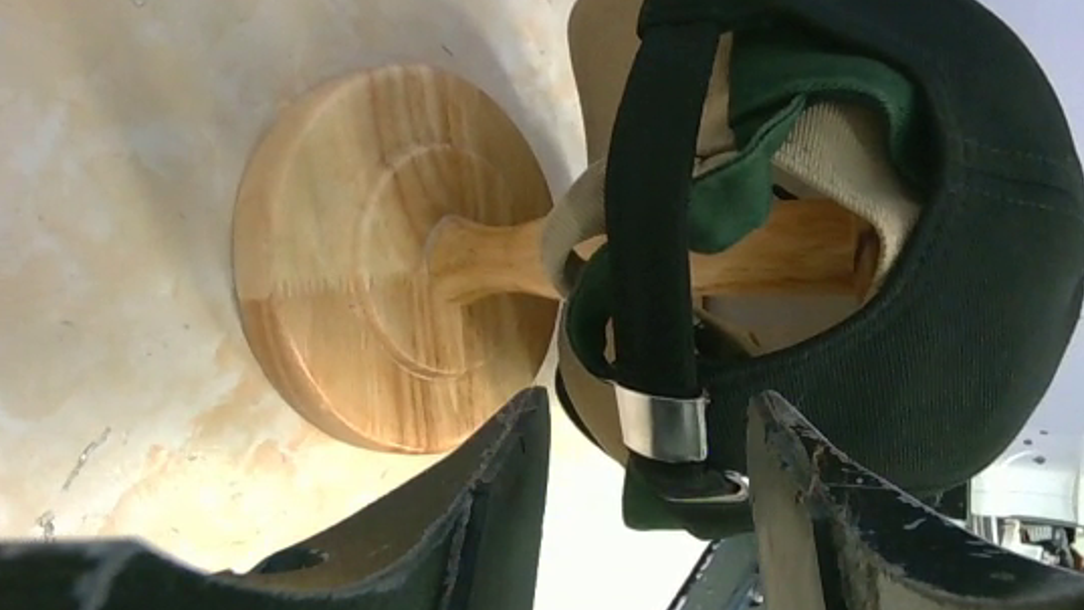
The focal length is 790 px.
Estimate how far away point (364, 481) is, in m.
0.307
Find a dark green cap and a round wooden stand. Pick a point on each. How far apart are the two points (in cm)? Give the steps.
Dark green cap: at (798, 91), depth ~ 16.9 cm
Round wooden stand: at (364, 279), depth ~ 27.8 cm
Offset across the image ~ 13.7 cm
Depth offset = 27.8 - 16.9 = 10.9 cm
Total distance = sqrt(offset across the image**2 + depth offset**2) = sqrt(13.7**2 + 10.9**2) = 17.5 cm
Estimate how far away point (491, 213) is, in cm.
33.0
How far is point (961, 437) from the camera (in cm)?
18.7
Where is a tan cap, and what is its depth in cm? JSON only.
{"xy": [838, 158], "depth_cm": 17.4}
